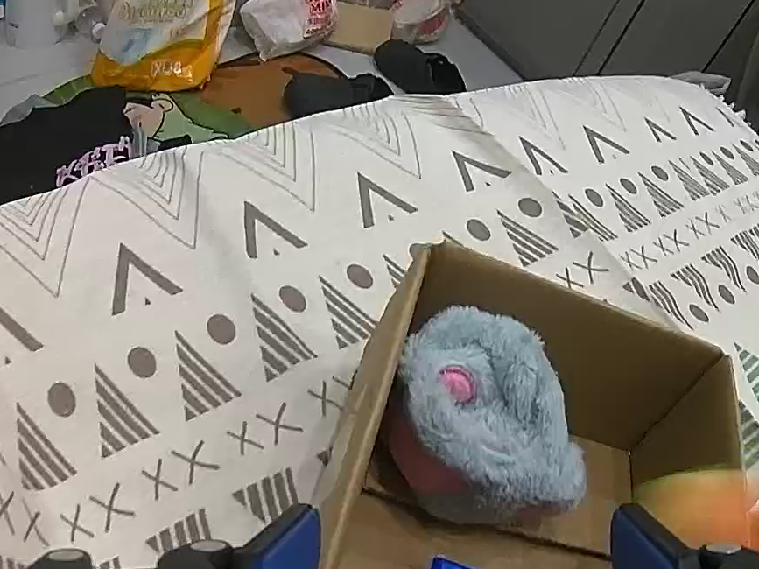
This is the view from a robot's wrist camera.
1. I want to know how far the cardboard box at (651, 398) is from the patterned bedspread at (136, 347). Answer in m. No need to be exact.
approximately 0.26 meters
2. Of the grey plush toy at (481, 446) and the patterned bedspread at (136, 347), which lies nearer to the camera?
the grey plush toy
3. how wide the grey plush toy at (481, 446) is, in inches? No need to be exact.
approximately 3 inches
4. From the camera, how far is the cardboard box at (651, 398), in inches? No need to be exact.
approximately 13 inches
